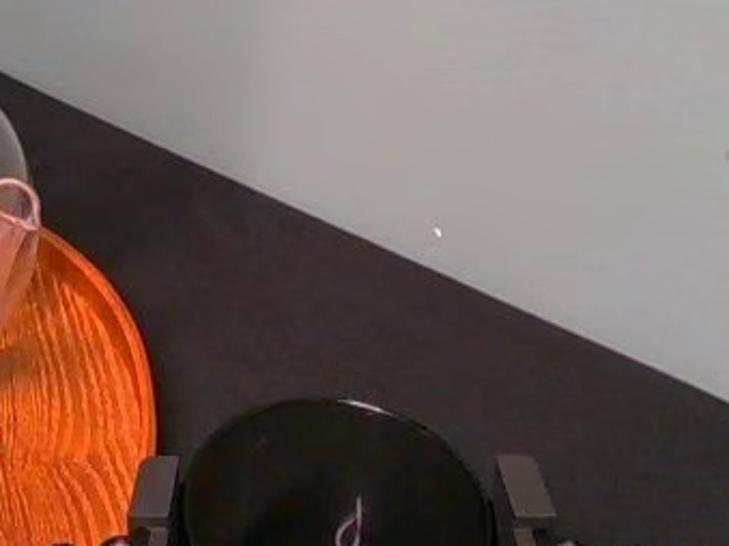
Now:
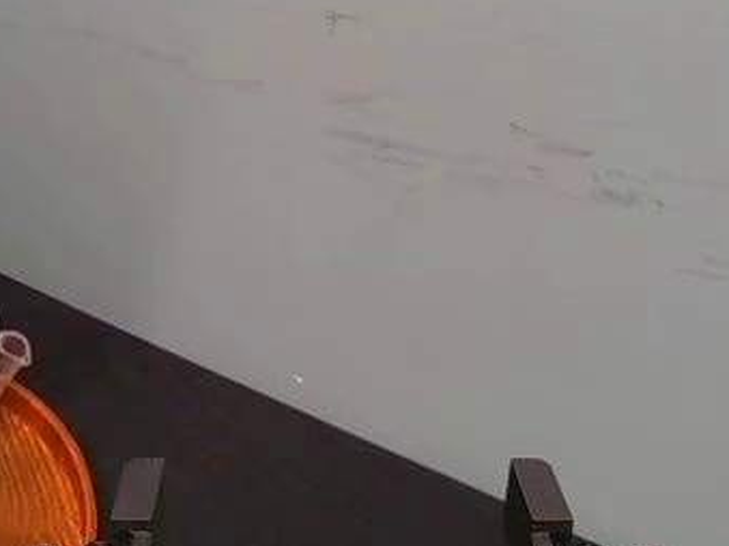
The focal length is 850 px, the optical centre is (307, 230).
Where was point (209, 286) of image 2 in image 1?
[318, 113]
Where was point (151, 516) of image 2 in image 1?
on the gripper
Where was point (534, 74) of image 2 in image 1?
out of view
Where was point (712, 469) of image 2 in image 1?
out of view
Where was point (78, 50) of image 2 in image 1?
out of view
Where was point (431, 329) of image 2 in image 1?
[627, 165]
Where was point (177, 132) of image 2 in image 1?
out of view
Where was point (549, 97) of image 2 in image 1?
out of view
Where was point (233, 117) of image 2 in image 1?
out of view
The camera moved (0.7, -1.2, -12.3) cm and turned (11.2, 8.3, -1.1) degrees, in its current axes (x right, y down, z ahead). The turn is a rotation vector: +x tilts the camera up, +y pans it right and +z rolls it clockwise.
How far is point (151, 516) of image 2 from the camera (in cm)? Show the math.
In image 1: it moves with the camera, so can't triangulate
Estimated depth: about 16.1 cm
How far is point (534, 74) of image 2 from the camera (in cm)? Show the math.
In image 1: out of view, so can't triangulate
Estimated depth: about 40.7 cm
